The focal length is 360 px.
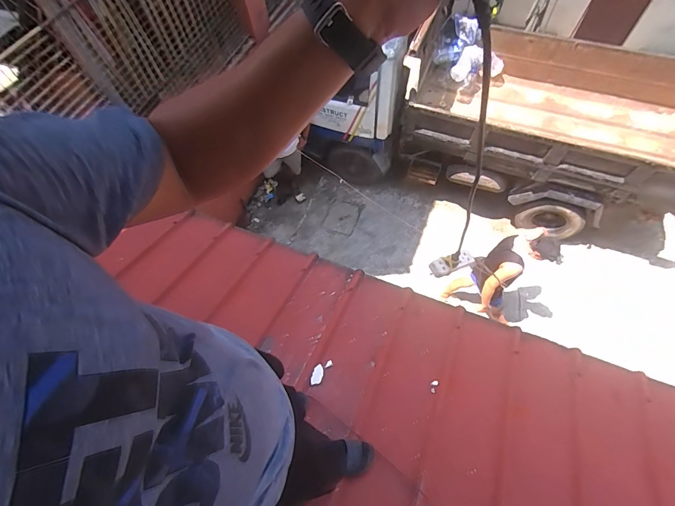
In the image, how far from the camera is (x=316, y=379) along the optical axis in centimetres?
148.3

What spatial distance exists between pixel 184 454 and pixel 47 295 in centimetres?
18.1

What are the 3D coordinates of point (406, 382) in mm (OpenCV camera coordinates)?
(286, 543, 1508)

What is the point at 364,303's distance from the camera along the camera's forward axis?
1.75m

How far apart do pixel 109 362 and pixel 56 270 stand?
0.219 feet

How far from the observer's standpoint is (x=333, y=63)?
28.1 centimetres

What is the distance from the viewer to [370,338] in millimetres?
1631

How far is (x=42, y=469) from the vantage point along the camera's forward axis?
0.19 m

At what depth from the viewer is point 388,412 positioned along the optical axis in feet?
4.67

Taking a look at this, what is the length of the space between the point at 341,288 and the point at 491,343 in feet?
2.40

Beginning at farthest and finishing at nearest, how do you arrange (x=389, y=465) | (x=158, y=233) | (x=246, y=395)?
(x=158, y=233) > (x=389, y=465) > (x=246, y=395)

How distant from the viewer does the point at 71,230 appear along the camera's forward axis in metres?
0.26

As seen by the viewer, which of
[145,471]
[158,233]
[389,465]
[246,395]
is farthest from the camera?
[158,233]

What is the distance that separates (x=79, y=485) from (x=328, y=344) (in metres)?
1.42

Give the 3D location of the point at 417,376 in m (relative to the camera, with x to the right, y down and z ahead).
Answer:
(0.337, 0.521, 1.523)

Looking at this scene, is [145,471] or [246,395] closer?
[145,471]

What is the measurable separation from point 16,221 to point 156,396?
155mm

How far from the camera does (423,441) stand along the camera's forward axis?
1.35 metres

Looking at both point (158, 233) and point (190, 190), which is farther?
point (158, 233)

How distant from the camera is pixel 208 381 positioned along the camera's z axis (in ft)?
1.19

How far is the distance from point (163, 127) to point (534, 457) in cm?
160.3

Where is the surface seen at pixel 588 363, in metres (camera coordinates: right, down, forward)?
(1.128, 0.495, 1.626)

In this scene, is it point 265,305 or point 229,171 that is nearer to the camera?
point 229,171
